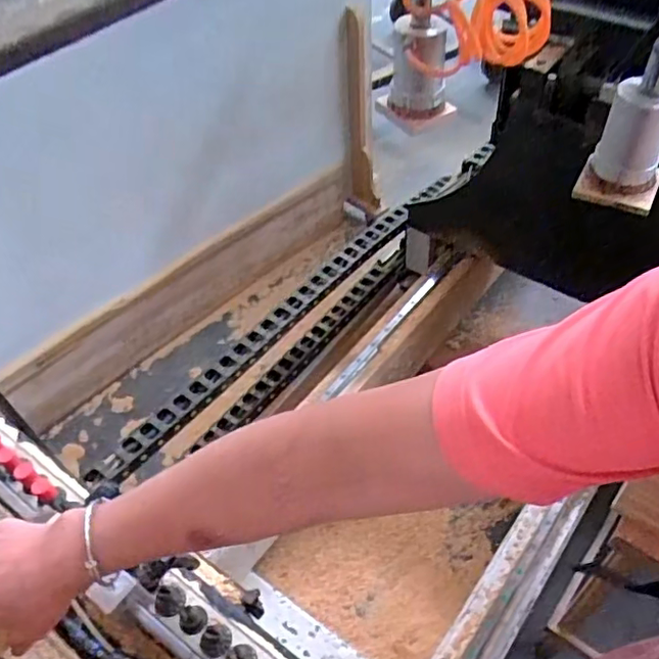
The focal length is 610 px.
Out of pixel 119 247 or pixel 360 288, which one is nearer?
pixel 360 288

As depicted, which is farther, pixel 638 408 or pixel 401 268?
pixel 401 268

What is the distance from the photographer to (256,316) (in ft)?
6.416

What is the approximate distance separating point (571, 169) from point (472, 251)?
331 millimetres

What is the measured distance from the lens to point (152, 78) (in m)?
1.308

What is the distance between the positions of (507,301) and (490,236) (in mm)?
305

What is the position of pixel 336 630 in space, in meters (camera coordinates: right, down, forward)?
(0.015, 0.650, 1.267)

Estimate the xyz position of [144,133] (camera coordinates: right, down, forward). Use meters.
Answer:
(-0.435, -0.459, 1.520)

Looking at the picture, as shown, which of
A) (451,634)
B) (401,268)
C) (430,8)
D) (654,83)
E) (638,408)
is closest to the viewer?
(638,408)

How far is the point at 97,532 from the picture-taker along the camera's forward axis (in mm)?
394

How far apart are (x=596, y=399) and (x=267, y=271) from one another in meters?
1.798

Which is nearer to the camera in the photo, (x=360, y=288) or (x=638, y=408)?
(x=638, y=408)

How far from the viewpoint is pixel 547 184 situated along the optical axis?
1478mm

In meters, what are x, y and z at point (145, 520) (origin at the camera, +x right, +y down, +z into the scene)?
(-0.116, 0.121, 0.383)

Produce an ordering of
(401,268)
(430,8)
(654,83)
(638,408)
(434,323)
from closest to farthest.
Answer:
(638,408) < (654,83) < (430,8) < (434,323) < (401,268)

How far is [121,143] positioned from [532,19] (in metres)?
1.023

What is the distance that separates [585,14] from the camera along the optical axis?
3.965 ft

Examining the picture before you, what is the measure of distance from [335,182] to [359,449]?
1.879 metres

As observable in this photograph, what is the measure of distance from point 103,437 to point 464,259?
3.534 feet

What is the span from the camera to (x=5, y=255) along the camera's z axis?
180.7 centimetres

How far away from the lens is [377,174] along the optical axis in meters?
2.348

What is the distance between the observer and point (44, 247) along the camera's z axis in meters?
1.847

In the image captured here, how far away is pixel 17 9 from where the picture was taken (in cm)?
25.6
